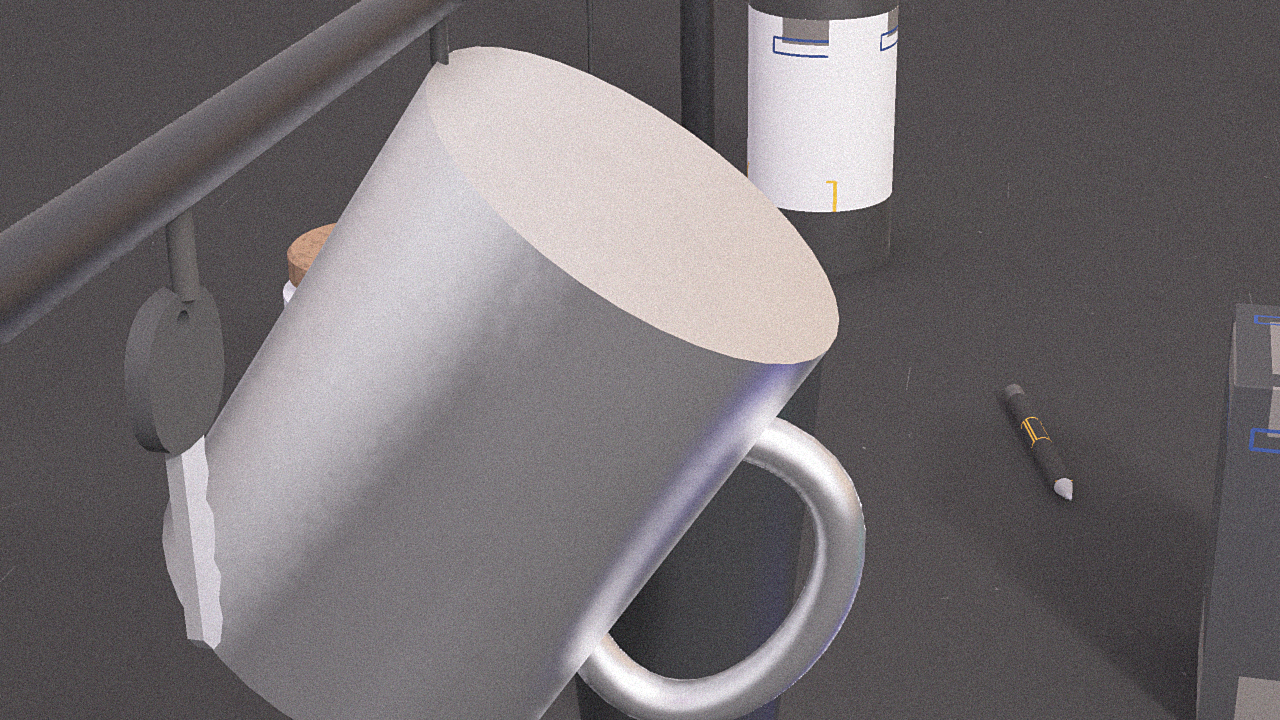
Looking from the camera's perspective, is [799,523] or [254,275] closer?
[799,523]

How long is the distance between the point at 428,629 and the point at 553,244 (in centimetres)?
7.9

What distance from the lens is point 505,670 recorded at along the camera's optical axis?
1.244ft

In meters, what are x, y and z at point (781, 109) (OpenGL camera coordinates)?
(0.083, 0.146, -1.182)

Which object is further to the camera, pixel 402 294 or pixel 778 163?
pixel 778 163

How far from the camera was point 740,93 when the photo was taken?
158.9 centimetres

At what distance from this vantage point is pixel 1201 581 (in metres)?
0.864

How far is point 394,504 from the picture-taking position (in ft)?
1.171

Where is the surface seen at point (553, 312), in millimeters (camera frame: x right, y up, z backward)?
(-14, 8, -335)

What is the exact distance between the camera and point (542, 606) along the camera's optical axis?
14.56 inches

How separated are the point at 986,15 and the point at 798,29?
705mm

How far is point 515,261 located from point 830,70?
853 mm

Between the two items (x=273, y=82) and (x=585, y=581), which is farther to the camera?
(x=585, y=581)

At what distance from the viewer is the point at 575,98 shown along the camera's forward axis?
0.392 meters

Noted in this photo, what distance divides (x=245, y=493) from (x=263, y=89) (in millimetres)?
111

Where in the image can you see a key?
[176,427]

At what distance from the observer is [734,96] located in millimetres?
1581

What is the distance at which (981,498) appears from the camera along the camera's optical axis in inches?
36.98
